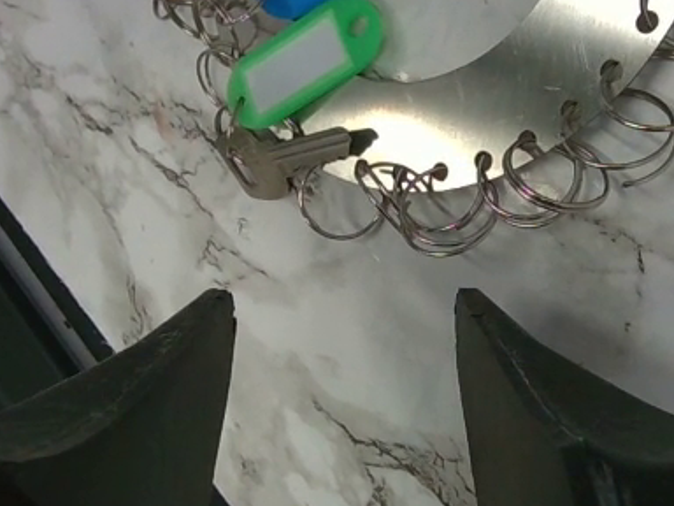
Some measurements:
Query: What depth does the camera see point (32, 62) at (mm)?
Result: 274 millimetres.
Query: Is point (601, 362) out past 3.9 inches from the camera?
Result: Yes.
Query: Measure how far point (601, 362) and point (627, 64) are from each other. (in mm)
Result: 67 millimetres.
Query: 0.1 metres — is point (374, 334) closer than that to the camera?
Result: No.
